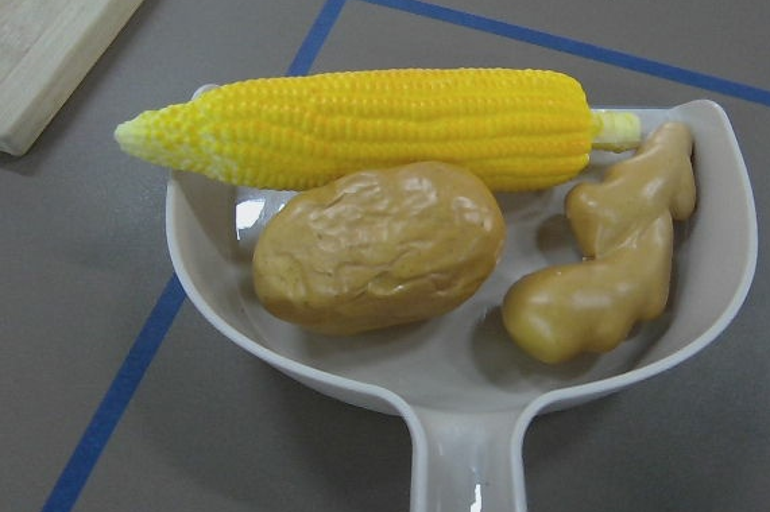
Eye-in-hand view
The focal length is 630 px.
Actual length of the potato near (x=379, y=248), please. In centimeters, please.
=> 8.5
i need the depth for the potato near (x=379, y=248)
In centimeters, please.
=> 20.2
The potato near (x=379, y=248) width? In centimeters, please.
=> 5.4
